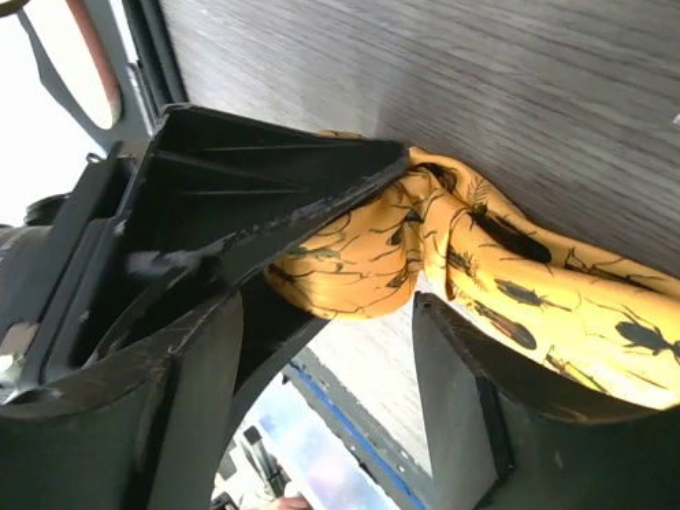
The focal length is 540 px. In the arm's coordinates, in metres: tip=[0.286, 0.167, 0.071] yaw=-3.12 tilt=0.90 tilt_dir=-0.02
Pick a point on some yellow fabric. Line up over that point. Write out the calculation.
Yellow fabric: pixel (617, 326)
Going straight down, the gripper lands at: (444, 223)
Offset right in the image: about 0.056 m
Offset up in the image: about 0.010 m, ignoring height (the point only appears below the landing spot because of the viewpoint)
Image right, in the arm's axes = (cos(yaw), sin(yaw)) = (cos(-3.12), sin(-3.12)) = (-1.000, -0.022)
Image up, in the arm's axes = (-sin(yaw), cos(yaw)) = (0.022, -1.000)
Move = offset right * image right + offset up * image up = 0.056 * (-1.000, -0.022) + 0.010 * (0.022, -1.000) = (-0.056, -0.011) m
New position = tip + move = (0.286, 0.167) + (-0.056, -0.011) = (0.230, 0.156) m
Distance to move = sqrt((-0.056)^2 + (-0.011)^2) = 0.057 m
Lined up already (within 0.02 m)? 0.057 >= 0.02, so no
